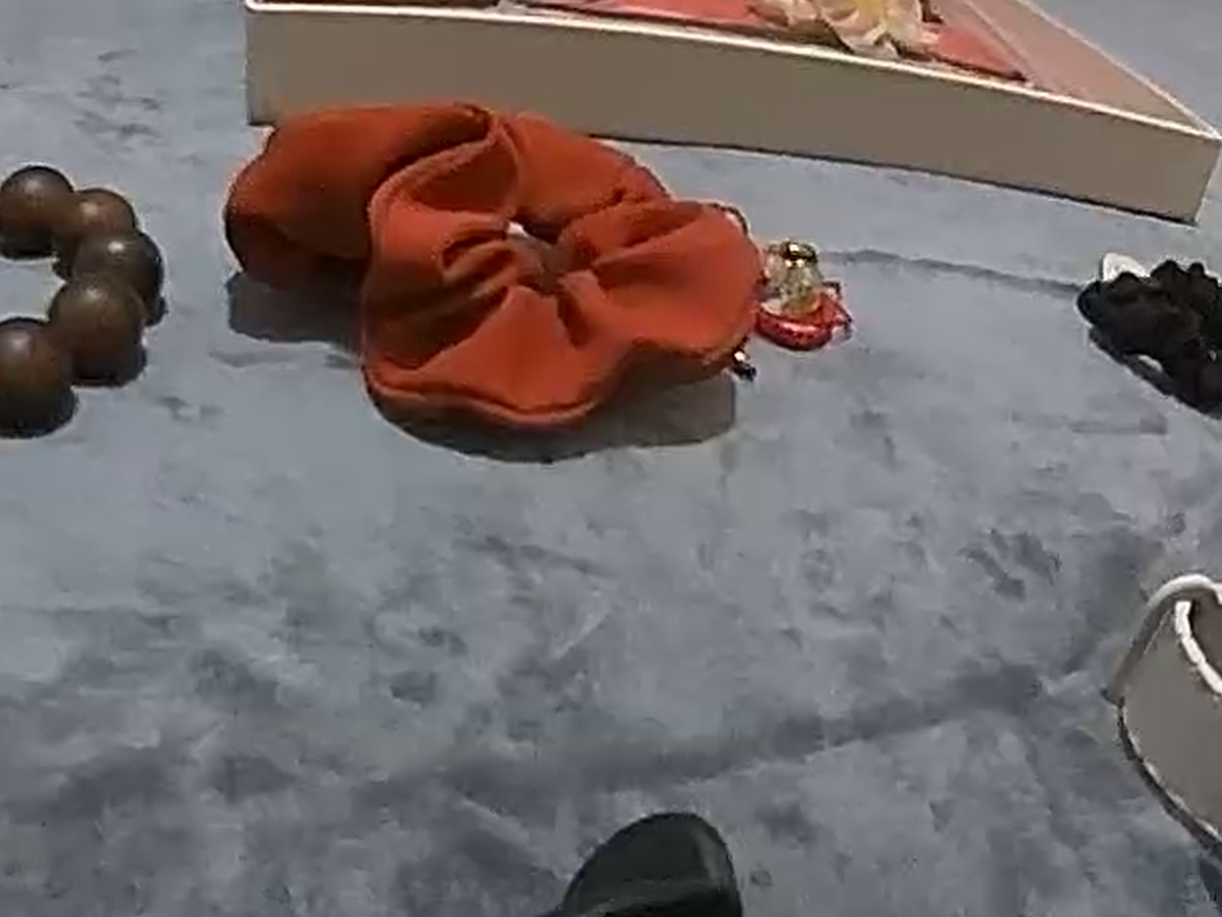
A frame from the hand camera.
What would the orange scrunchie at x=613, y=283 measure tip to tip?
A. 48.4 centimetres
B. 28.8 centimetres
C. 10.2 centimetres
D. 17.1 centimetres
C
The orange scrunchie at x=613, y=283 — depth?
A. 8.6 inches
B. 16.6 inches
A
